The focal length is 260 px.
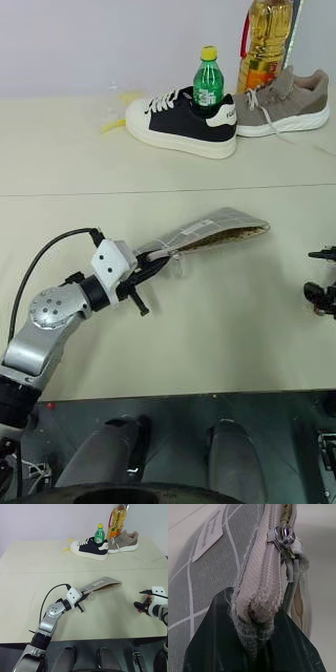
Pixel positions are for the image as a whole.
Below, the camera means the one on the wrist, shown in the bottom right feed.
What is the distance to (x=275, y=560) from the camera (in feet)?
0.251

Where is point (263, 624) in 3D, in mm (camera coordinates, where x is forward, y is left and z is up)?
(65, -2, -9)

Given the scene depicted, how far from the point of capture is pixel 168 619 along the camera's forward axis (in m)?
0.136

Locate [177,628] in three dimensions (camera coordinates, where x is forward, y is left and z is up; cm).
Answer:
(12.1, 3.6, -2.0)

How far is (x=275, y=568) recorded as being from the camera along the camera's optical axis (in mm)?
73

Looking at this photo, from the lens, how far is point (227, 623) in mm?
69

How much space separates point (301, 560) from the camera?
9.4 centimetres

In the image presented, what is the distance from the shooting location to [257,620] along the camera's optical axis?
0.064 m

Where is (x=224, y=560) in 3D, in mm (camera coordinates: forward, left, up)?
(127, 14, 14)

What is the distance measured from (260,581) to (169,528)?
0.269 meters

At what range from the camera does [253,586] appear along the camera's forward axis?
0.066 m

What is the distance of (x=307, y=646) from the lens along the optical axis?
66 mm

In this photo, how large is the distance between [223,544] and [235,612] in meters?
0.078

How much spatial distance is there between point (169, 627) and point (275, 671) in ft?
0.271

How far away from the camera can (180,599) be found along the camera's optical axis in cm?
13.8
